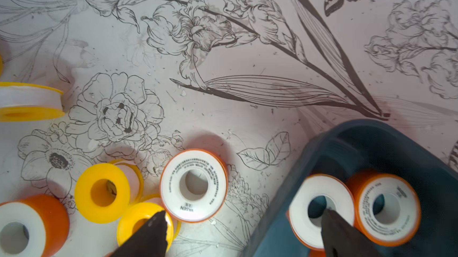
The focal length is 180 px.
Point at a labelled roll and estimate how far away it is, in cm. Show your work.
Pixel: (184, 181)
Edges: (161, 180), (226, 190)
Size in pixels = √((226 − 161)² + (190 − 180)²) = 66 px
Real size ≈ 6.8 cm
Distance = focal length × real size / size in pixels = 180 × 6.8 / 66 = 18.5 cm
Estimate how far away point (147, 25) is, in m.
0.224
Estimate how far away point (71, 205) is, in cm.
21.0
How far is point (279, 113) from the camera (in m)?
0.222
